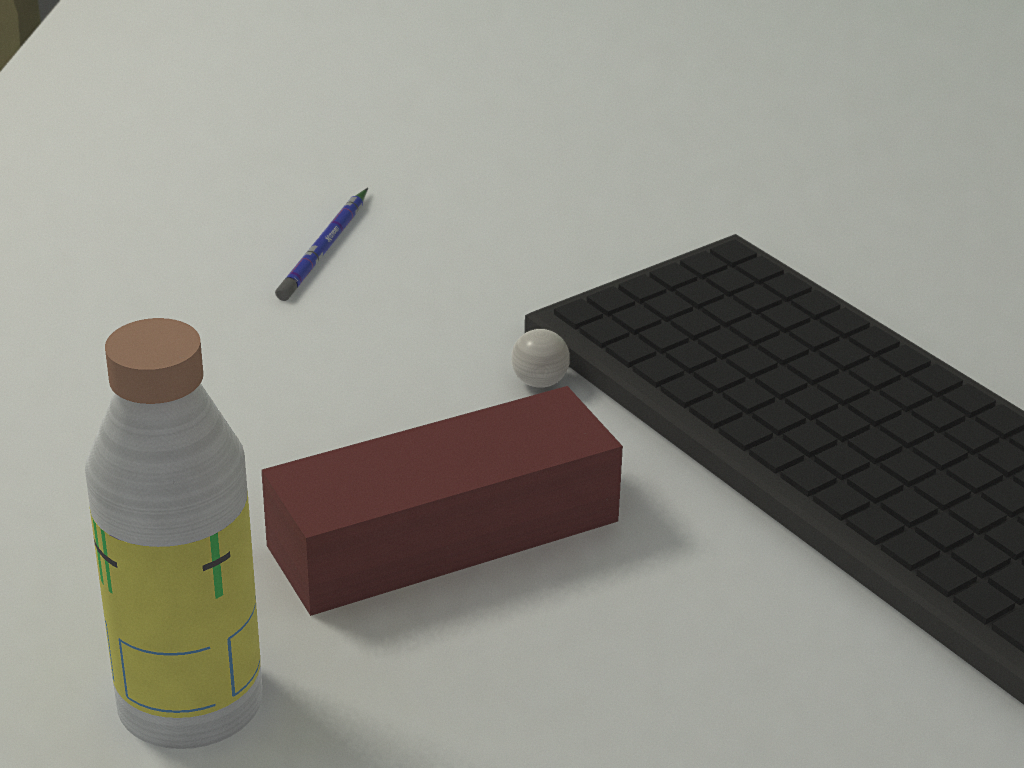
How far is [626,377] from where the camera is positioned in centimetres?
85.7

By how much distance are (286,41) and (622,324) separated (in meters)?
0.383

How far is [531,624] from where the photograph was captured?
2.436ft

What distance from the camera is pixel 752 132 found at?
1.084 meters

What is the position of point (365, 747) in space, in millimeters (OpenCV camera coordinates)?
(-52, 128, 688)

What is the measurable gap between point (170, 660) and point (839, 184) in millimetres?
513

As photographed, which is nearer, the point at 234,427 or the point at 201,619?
the point at 201,619

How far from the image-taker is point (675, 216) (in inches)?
39.54

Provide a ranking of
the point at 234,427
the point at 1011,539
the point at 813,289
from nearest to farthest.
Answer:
the point at 1011,539 < the point at 234,427 < the point at 813,289

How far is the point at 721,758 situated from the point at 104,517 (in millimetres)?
229

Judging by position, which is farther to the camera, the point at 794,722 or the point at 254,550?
the point at 254,550

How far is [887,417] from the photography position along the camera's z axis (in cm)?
83.1

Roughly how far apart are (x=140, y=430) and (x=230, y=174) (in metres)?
0.433

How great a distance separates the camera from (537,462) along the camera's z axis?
2.507ft

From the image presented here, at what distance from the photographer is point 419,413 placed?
85.6 centimetres

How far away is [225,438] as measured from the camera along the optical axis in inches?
25.15

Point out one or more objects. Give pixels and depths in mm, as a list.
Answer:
- pen (320, 247): 960 mm
- bottle (173, 544): 634 mm

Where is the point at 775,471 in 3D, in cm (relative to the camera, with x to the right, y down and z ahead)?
(10.8, 3.6, 80.0)
